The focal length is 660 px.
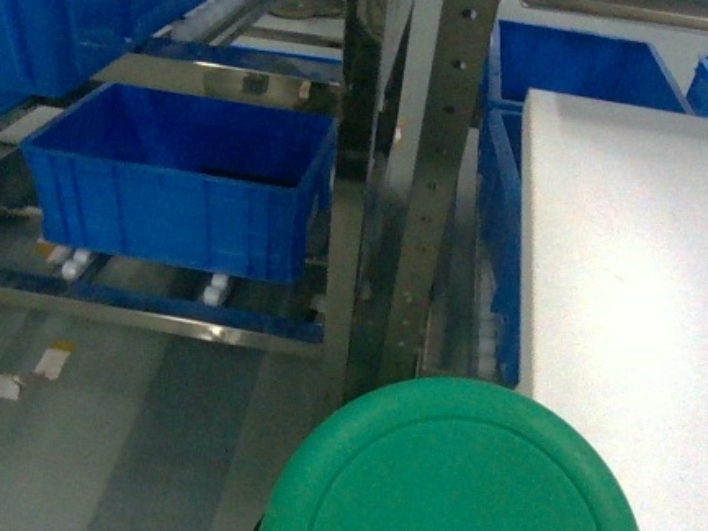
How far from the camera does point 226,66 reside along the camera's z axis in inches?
24.80

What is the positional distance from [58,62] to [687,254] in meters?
0.48

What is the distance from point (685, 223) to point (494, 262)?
43.4 cm

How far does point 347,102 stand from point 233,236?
381 mm

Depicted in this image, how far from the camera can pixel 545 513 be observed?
64 mm

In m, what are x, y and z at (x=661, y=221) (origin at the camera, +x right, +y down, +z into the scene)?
(0.217, -0.031, 0.463)

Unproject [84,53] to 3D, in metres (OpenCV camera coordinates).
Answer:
(-0.214, -0.167, 0.534)

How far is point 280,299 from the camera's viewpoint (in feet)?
3.85

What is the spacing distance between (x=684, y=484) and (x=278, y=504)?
323mm

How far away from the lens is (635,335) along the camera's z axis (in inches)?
14.74

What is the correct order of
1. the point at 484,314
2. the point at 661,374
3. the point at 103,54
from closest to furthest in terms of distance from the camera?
1. the point at 661,374
2. the point at 103,54
3. the point at 484,314

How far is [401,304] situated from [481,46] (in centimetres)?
37.1

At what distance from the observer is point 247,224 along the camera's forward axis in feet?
3.15

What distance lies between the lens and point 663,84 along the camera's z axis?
1233mm

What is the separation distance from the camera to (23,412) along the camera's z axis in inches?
43.53

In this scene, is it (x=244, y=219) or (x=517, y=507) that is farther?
(x=244, y=219)

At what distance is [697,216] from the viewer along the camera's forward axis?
1.535ft

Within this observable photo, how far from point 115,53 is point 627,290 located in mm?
463

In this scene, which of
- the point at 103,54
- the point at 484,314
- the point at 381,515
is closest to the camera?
the point at 381,515

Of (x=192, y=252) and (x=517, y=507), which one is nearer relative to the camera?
(x=517, y=507)

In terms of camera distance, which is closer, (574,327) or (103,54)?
(574,327)

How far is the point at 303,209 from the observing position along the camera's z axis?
3.143 feet

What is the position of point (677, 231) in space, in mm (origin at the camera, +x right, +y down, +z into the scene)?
(225, -23, 455)
